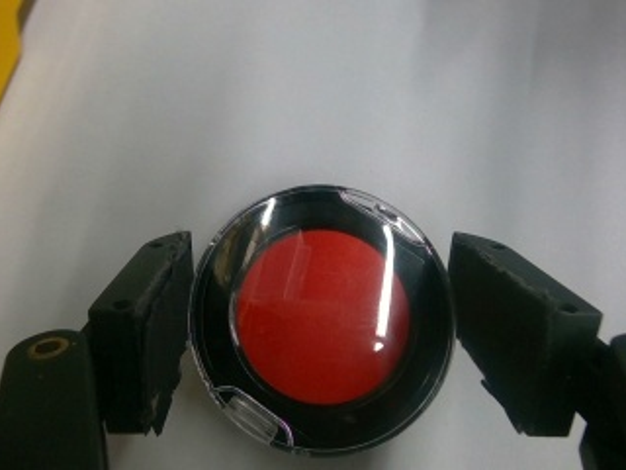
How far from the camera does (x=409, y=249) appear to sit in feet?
0.292

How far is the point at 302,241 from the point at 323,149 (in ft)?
0.187

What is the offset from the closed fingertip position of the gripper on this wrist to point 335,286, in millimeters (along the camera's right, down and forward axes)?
(3, 3, -27)

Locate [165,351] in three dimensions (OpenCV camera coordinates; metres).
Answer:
(-0.027, 0.021, 0.075)

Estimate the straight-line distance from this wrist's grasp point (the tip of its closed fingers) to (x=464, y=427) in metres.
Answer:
0.060

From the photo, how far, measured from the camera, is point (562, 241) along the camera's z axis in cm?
13.6

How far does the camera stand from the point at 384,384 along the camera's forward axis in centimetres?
8.3

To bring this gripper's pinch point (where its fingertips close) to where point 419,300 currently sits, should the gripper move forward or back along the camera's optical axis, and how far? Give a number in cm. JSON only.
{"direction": "back", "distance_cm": 2.7}

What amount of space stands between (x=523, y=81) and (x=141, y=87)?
13.0 centimetres

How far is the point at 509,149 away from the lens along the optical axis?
143mm

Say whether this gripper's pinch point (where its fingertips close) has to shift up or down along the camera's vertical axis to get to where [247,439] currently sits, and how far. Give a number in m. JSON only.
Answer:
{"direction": "down", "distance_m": 0.047}

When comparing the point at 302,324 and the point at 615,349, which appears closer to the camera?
the point at 615,349

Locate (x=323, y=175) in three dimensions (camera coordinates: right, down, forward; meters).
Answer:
(0.003, -0.019, 0.135)

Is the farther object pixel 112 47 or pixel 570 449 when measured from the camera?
pixel 112 47

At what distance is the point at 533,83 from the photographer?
15.0 cm

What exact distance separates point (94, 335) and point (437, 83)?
0.132 m

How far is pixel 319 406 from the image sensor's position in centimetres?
8.1

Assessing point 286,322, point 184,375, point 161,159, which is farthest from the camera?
point 161,159

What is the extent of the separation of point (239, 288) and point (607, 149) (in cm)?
13.2

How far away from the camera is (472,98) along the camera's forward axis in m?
0.147

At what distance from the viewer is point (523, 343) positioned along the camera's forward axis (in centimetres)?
7.3

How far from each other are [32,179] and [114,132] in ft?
0.096

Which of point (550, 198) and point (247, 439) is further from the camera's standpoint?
point (550, 198)

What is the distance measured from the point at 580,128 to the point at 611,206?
0.092ft

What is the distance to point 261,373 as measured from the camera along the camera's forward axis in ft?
0.268

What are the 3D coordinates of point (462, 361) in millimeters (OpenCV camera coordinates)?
(42, 36, 122)

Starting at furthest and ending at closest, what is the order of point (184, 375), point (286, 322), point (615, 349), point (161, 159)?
1. point (161, 159)
2. point (184, 375)
3. point (286, 322)
4. point (615, 349)
